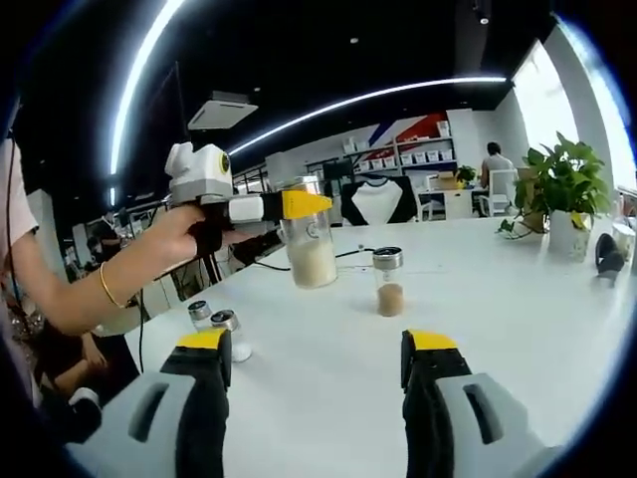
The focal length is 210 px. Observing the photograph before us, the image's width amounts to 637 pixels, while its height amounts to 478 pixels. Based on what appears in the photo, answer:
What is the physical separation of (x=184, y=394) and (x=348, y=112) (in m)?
5.714

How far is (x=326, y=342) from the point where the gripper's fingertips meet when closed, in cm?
23.8

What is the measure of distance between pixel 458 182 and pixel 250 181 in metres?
5.315

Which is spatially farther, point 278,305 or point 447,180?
point 447,180

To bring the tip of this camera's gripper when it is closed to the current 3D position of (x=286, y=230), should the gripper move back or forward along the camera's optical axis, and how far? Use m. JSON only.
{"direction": "forward", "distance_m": 0.097}

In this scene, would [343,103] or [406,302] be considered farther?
[343,103]

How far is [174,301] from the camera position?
65.49 inches

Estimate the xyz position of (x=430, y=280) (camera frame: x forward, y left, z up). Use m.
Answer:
(0.446, -0.277, -0.102)

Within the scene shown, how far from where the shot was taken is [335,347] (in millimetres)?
313

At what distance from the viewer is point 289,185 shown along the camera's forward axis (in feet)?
0.699

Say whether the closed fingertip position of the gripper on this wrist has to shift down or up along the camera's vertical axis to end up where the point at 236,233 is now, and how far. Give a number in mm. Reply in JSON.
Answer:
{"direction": "up", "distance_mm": 61}

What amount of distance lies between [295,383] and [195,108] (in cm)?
343.9

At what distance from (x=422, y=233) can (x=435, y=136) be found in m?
4.472

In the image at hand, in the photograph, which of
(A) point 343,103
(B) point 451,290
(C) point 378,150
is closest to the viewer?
(B) point 451,290

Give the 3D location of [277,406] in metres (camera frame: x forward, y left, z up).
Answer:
(0.206, 0.050, -0.222)

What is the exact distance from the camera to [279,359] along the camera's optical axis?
0.987ft

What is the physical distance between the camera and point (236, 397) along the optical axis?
0.727 feet

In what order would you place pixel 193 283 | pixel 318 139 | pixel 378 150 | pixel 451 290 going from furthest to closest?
pixel 318 139
pixel 378 150
pixel 193 283
pixel 451 290

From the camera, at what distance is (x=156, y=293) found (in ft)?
5.037

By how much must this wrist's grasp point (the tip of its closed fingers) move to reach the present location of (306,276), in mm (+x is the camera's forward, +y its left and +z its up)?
(98, 22, 14)

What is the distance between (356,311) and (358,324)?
46 mm

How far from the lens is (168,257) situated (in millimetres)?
192

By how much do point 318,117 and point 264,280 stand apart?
17.622 ft

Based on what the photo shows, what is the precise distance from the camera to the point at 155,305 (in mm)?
1511

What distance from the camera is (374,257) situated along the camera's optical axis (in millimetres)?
355

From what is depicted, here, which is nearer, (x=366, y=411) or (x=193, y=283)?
(x=366, y=411)

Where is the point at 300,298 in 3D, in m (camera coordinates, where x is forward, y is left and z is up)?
(0.506, 0.039, -0.150)
